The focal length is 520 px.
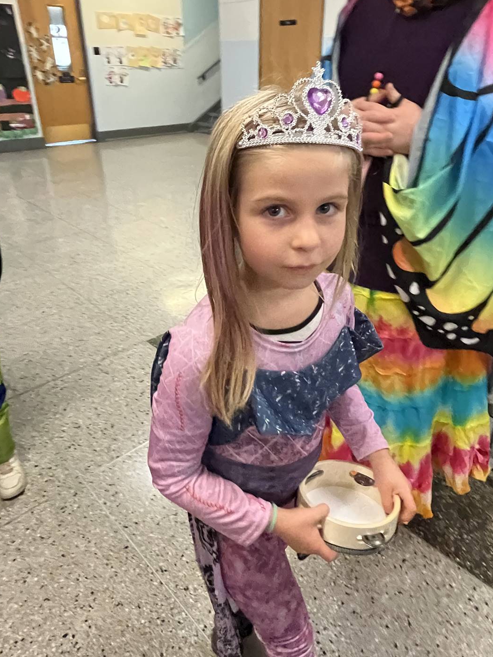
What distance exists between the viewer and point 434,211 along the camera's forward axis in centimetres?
92

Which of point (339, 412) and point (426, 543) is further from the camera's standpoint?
point (426, 543)

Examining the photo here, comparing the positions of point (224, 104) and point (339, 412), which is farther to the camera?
point (224, 104)

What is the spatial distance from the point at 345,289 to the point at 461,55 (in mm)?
453

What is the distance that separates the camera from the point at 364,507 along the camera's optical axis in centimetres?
86

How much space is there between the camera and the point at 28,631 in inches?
48.6

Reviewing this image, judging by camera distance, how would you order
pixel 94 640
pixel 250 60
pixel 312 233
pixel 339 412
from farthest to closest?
pixel 250 60, pixel 94 640, pixel 339 412, pixel 312 233

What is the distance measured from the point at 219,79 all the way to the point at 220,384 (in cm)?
909

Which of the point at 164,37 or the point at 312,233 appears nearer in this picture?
the point at 312,233

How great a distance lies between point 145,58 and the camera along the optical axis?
7.79m

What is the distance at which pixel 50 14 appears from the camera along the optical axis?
6.76m

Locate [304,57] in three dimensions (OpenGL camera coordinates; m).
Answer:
(0.60, 2.78, -5.23)

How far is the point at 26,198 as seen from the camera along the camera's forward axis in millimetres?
4523

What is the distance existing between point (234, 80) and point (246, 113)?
6358mm

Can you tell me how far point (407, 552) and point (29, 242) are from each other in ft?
9.92

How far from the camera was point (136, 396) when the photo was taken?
1993 millimetres

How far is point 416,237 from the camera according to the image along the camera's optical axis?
3.11 feet

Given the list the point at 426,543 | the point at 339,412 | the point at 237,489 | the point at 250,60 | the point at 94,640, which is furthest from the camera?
the point at 250,60

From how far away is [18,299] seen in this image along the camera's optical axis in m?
2.68

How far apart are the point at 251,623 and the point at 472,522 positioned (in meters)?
0.74

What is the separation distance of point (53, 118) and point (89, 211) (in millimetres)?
3858

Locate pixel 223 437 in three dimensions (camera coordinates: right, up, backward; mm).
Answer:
(-32, -154, -752)

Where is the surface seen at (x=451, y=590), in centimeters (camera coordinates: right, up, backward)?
(51, -65, -133)
